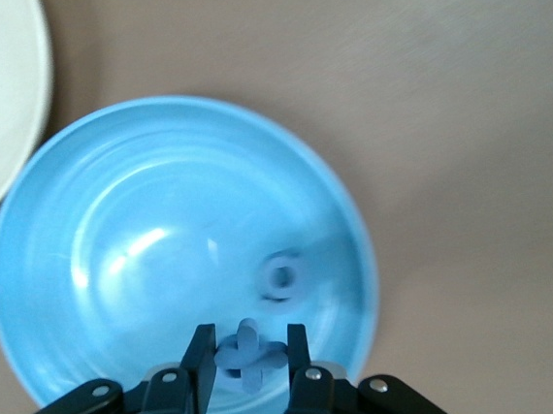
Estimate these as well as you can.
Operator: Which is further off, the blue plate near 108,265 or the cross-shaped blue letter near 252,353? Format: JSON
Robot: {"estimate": "blue plate"}
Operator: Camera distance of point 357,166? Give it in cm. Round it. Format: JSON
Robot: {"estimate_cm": 20}
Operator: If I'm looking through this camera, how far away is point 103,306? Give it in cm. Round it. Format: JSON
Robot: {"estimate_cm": 22}
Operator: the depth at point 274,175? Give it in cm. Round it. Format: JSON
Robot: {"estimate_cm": 20}
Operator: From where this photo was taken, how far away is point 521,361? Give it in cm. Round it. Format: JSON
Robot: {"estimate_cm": 21}
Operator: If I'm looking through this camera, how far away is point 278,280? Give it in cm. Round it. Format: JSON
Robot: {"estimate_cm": 20}
